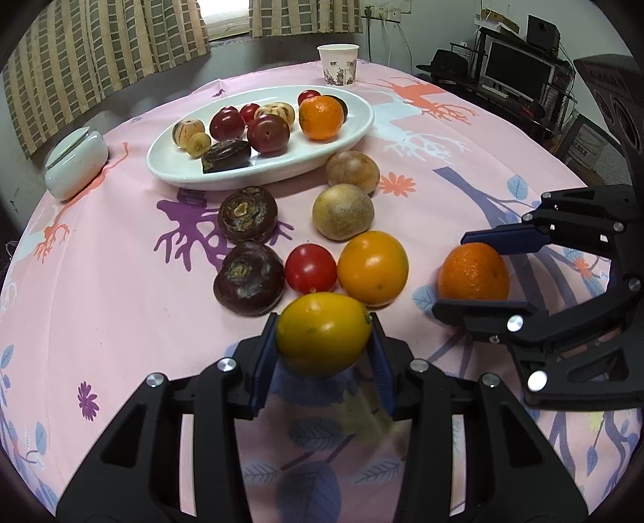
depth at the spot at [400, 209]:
18 cm
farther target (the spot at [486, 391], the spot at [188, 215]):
the spot at [188, 215]
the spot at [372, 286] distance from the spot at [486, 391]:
7 cm
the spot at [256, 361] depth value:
8 cm
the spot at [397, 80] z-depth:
40 cm
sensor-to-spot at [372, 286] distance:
11 cm
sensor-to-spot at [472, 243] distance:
12 cm
